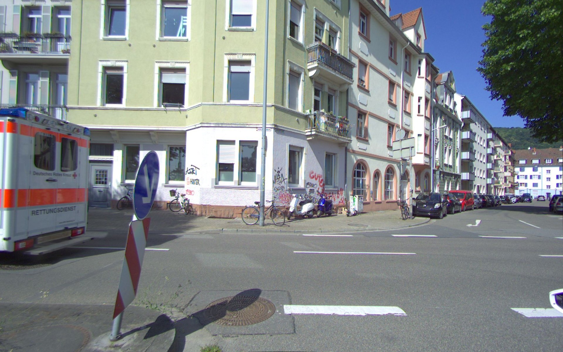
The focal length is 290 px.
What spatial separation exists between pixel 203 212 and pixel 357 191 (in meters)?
11.0

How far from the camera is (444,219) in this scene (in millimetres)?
15043

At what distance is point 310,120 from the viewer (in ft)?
50.8

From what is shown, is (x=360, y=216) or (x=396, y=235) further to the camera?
(x=360, y=216)

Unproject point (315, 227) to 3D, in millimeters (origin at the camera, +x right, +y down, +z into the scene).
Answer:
(1157, 1738, 10587)

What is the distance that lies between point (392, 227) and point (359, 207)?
630cm

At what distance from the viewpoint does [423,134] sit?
27.4m

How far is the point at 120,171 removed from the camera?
236 centimetres

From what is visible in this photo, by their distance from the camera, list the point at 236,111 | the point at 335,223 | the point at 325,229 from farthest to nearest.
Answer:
the point at 236,111
the point at 335,223
the point at 325,229

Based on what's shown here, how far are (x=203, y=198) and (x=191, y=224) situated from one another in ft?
8.96

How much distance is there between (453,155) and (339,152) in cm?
2855

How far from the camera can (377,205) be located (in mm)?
21403

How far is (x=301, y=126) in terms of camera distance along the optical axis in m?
14.9

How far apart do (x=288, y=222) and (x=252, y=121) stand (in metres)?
4.83

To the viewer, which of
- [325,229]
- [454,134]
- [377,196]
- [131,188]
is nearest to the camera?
[131,188]

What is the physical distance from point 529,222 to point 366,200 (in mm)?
8693

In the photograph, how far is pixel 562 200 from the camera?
23.0 m

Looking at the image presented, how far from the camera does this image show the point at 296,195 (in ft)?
44.6

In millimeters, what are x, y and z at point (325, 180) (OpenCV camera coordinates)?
(2540, 127, 17541)

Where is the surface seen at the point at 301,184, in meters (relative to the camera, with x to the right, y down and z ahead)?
(0.93, 0.31, 15.05)

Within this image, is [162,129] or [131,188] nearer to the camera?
[131,188]

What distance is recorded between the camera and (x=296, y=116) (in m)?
14.7

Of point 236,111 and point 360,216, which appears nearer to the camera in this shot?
point 236,111
